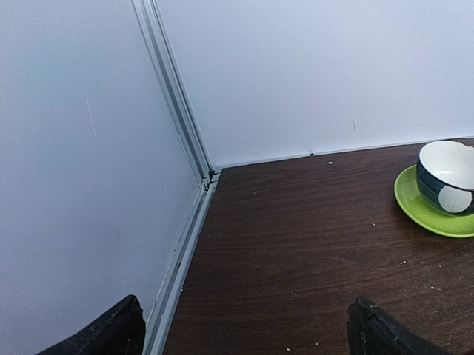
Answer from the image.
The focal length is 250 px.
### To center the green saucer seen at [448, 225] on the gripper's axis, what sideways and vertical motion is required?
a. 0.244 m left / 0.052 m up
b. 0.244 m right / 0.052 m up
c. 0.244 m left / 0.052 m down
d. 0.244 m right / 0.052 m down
d. 0.244 m right / 0.052 m down

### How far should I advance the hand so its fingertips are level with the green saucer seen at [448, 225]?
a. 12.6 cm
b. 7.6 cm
a. 12.6 cm

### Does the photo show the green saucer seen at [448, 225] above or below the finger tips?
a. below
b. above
b. above

